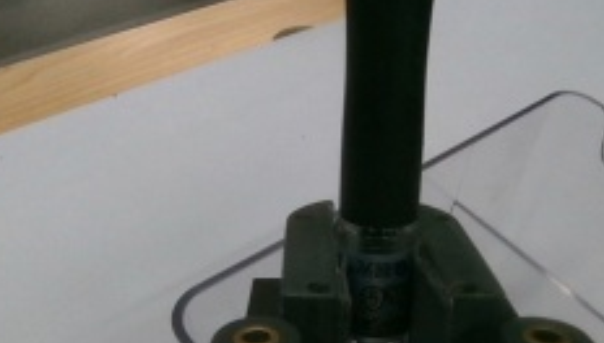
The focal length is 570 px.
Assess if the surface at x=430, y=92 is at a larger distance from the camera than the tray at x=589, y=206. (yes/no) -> yes
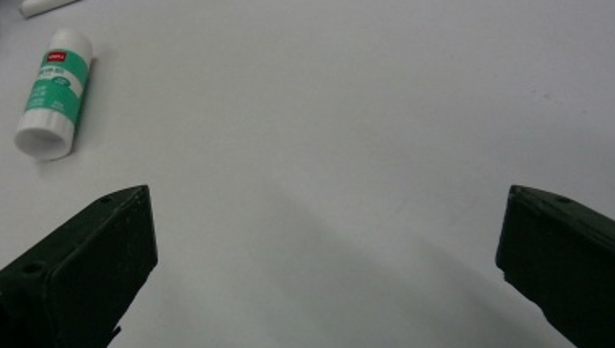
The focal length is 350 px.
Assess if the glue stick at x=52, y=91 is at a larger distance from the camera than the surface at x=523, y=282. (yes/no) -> yes
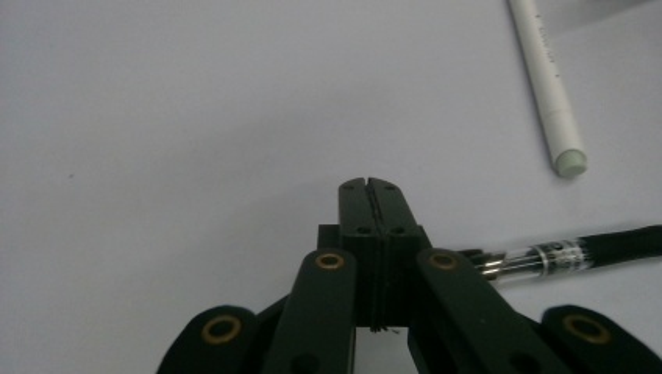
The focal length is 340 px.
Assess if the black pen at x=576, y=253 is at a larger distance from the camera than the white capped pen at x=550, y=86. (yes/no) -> no
